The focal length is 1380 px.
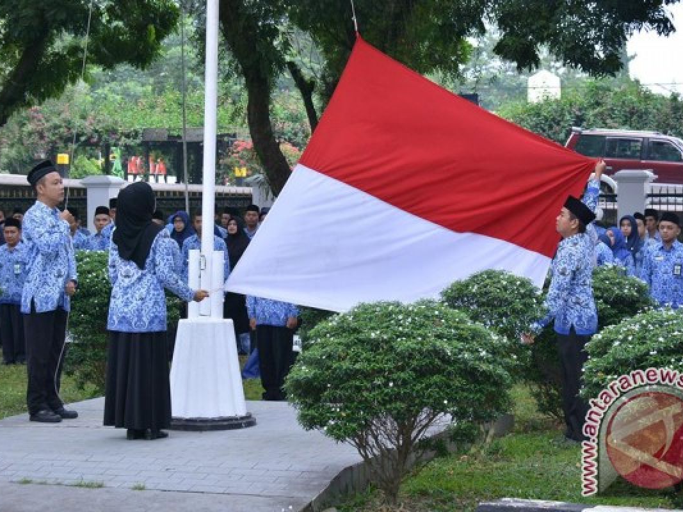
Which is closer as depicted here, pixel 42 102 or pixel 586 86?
pixel 42 102

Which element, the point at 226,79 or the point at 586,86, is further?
the point at 586,86

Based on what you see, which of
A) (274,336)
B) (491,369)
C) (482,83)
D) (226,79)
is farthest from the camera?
(482,83)

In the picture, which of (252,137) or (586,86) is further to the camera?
(586,86)

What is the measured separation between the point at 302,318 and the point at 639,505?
3913 millimetres

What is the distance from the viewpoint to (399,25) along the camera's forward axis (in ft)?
52.0

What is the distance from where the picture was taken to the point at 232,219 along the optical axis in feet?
53.3

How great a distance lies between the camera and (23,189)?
28942 mm

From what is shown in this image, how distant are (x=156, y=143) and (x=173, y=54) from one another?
21.0 meters

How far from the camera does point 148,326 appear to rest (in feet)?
29.6

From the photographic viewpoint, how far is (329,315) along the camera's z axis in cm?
1048

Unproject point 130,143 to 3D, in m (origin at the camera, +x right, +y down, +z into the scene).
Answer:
(-6.80, -3.64, 44.55)

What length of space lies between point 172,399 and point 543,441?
277 centimetres

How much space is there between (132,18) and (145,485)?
12.8 m

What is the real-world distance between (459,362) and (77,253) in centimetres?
585

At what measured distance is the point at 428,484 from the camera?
27.1 ft

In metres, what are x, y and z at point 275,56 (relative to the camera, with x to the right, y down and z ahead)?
(-0.80, -2.44, 16.89)

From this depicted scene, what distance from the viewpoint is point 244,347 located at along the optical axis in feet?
56.5

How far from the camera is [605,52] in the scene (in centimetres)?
1363

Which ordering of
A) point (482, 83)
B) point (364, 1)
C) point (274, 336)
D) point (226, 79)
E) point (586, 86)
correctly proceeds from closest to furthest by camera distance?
point (274, 336), point (364, 1), point (226, 79), point (586, 86), point (482, 83)

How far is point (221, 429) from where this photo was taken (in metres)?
9.45

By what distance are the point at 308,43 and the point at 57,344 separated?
10.9 metres

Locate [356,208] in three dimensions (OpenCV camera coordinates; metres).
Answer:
(0.11, -0.33, 9.69)
